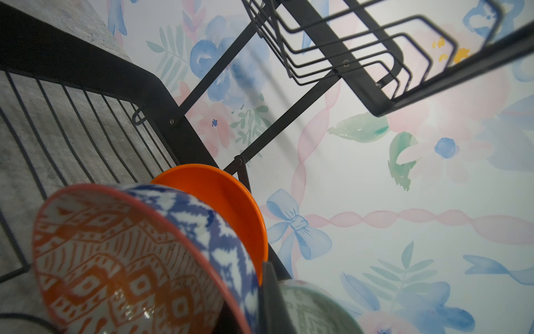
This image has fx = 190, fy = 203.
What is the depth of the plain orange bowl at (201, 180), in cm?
14.0
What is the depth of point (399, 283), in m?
0.329
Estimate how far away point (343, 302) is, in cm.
35.6
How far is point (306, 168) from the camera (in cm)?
33.7
